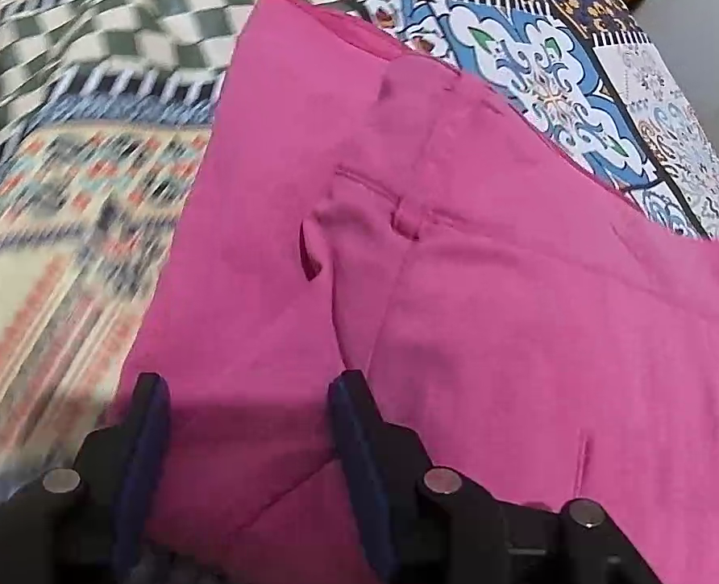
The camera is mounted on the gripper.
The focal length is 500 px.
How far away does pixel x=621, y=383 sit from the point where this was shot?

13.3 centimetres

Guess how far pixel x=124, y=327 is from the lens.

12.0 centimetres

How far off is pixel x=415, y=40 from whoever took this picture?

21.1 centimetres

What is the distance between the camera and pixel x=176, y=274?

12.9 centimetres

which is deeper pixel x=511, y=532 or pixel x=344, y=437

pixel x=344, y=437

